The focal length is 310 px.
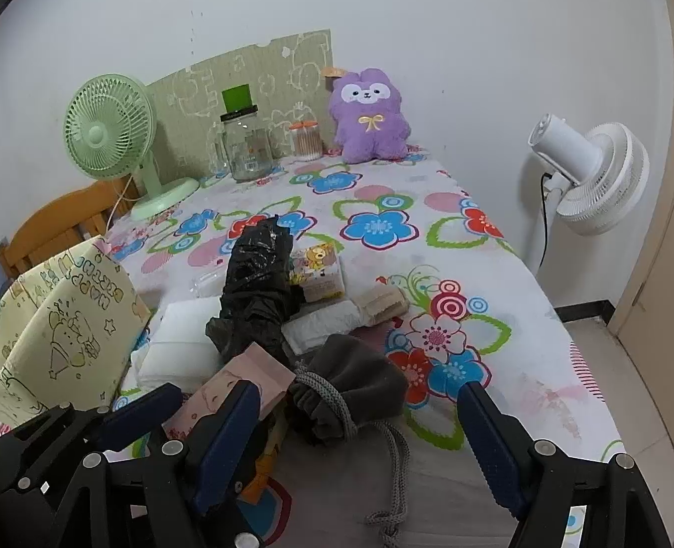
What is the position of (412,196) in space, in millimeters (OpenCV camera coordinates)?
(96, -102, 381)

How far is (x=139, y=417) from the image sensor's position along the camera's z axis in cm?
11.4

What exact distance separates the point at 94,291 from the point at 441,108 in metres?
0.702

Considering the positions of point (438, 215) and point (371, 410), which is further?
point (438, 215)

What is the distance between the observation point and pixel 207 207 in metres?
0.485

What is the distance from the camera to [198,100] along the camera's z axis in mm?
579

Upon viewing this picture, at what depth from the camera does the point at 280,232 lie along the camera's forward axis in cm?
21.0

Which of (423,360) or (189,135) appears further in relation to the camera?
(189,135)

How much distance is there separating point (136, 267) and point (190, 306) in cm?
21.5

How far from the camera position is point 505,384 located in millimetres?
154

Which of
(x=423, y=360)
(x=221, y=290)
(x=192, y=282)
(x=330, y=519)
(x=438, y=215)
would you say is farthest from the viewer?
(x=438, y=215)

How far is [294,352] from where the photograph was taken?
0.181 metres

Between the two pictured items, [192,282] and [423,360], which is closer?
[423,360]

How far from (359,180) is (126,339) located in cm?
37.6

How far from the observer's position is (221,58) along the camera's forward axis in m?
0.524

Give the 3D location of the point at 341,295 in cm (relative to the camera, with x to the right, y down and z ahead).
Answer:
(0.4, 1.7, 24.3)

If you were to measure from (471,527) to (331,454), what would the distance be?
0.083 m

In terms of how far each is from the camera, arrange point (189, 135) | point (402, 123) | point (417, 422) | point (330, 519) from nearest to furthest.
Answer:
1. point (330, 519)
2. point (417, 422)
3. point (402, 123)
4. point (189, 135)

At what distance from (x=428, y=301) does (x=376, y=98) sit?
0.444 meters

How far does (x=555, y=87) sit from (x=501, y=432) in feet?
2.763

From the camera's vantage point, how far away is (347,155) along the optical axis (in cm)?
52.6

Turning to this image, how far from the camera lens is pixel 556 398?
137mm

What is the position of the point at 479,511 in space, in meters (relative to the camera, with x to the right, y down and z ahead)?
(0.066, 0.110, 0.100)
